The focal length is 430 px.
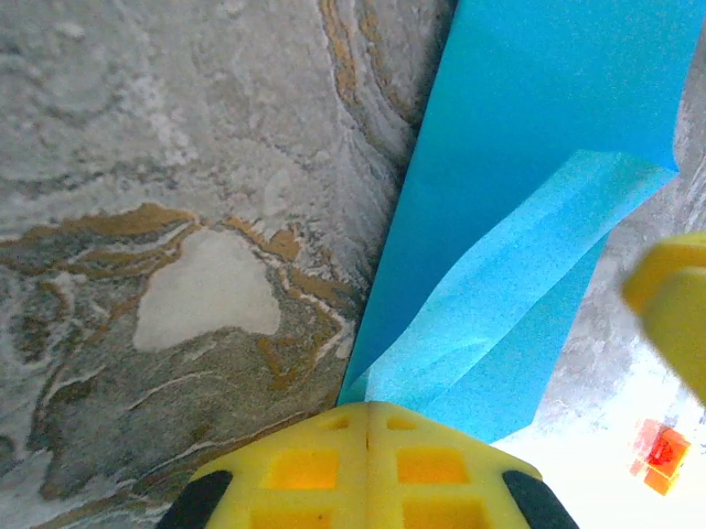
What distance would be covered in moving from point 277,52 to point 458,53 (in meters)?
0.031

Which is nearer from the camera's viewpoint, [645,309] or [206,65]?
[206,65]

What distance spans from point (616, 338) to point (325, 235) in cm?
16.6

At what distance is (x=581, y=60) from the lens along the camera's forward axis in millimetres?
94

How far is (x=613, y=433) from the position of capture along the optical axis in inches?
9.87

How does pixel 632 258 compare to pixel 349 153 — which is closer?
pixel 349 153

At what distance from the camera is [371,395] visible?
3.57 inches

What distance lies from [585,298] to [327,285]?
10.9cm

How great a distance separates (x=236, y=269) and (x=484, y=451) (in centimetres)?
4.8

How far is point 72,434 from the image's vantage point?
56 mm

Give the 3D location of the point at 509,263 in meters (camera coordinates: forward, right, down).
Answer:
(0.101, 0.035, 0.000)

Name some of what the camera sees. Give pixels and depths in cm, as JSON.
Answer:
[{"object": "marbled bench", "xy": [167, 165], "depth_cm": 5.1}]

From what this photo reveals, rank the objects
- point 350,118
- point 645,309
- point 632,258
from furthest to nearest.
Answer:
point 632,258
point 645,309
point 350,118

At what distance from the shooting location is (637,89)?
0.368 feet

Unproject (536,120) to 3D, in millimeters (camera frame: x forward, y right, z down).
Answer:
(90, 37, -30)

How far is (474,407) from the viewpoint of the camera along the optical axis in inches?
4.94

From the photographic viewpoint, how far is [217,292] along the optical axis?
0.201ft

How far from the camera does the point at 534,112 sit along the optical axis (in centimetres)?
8.9
